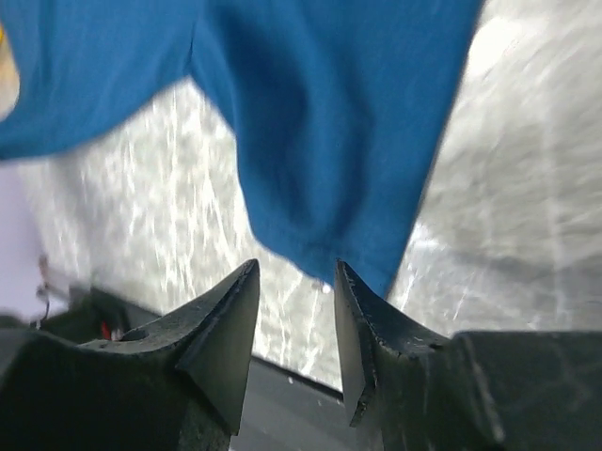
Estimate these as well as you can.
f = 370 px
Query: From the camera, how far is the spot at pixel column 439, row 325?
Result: 174 millimetres
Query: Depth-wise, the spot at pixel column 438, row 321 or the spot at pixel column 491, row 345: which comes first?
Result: the spot at pixel column 491, row 345
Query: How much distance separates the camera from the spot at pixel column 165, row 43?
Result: 250 millimetres
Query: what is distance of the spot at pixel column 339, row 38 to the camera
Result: 163 millimetres
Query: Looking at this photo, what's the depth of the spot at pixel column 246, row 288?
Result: 121 millimetres
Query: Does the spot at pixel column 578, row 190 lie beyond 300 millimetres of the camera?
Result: no
